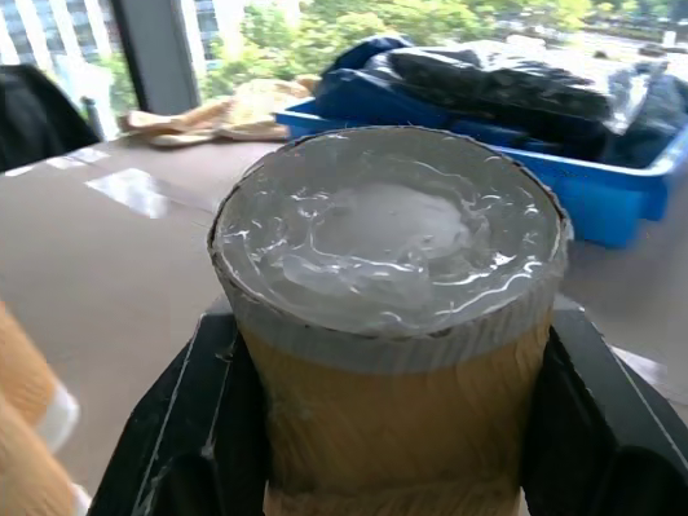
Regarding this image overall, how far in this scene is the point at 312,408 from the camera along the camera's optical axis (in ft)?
0.210

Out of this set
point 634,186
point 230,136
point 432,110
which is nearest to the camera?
point 634,186

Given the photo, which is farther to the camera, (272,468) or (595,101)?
(595,101)

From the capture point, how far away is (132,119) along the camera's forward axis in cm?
73.6

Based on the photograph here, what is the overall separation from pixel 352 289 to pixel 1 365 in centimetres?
21.3

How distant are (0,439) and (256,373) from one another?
0.133 metres

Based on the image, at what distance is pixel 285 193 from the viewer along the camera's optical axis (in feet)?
0.247

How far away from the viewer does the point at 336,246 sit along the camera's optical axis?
0.222ft

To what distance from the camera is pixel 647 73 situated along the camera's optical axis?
1.265 ft

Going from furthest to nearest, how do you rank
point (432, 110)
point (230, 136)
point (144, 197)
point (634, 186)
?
point (230, 136)
point (144, 197)
point (432, 110)
point (634, 186)

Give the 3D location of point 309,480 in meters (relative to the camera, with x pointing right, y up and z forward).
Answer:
(-0.005, -0.030, 0.070)

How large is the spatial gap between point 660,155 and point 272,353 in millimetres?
393

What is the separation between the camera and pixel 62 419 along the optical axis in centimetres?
24.7

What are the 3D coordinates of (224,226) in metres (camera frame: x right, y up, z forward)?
(-0.016, 0.004, 0.069)

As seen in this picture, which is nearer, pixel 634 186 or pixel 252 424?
pixel 252 424

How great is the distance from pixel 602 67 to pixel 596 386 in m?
0.413

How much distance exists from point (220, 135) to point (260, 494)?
66.5cm

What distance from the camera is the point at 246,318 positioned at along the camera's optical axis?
0.211ft

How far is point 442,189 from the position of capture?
0.076 m

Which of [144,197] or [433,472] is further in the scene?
[144,197]

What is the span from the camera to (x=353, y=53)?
1.685ft

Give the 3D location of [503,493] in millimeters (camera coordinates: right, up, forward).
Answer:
(23, -34, 75)
